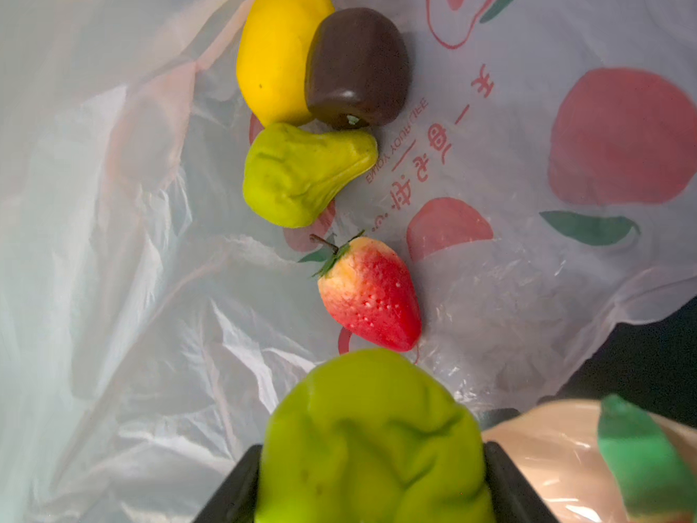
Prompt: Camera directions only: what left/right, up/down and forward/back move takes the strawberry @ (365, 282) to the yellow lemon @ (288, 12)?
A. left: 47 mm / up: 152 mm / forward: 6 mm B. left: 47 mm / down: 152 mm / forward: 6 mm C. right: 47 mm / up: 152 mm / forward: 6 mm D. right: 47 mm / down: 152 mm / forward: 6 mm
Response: A

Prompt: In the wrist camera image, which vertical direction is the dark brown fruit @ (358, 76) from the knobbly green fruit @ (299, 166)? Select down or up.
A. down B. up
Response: B

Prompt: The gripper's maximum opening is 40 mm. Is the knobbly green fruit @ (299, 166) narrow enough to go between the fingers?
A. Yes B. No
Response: B

